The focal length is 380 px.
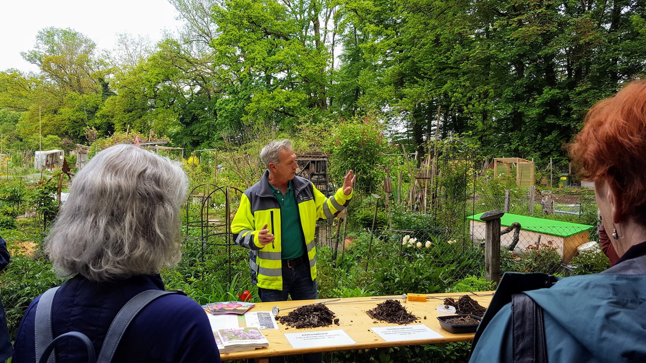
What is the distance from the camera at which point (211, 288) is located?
3865 millimetres

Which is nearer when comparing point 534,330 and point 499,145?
point 534,330

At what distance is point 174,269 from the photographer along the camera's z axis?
4.62 m

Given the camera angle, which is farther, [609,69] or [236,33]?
[236,33]

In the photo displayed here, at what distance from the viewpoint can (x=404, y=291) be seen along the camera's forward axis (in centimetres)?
391

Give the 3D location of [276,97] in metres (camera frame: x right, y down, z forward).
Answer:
(-2.62, -4.73, 21.58)

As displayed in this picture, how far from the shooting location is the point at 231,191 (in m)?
9.73

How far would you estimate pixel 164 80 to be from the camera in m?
28.2

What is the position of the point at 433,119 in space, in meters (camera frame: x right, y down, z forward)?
(5.79, -3.24, 20.08)

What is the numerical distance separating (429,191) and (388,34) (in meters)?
15.6

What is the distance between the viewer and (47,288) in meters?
3.79

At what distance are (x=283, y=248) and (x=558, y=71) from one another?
21023mm

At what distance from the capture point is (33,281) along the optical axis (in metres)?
3.80

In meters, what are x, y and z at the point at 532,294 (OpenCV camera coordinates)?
(0.41, 0.22, 0.75)

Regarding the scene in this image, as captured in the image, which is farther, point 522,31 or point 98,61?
point 98,61

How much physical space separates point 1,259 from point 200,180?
1137cm

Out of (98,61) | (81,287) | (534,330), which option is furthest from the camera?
(98,61)

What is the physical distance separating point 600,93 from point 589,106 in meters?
0.87

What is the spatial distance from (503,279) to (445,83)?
68.2 feet

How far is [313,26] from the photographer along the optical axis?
24344mm

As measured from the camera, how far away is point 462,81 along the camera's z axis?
19.1 m

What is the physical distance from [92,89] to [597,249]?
121ft

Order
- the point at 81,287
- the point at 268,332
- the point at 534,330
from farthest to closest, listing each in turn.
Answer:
the point at 268,332
the point at 81,287
the point at 534,330
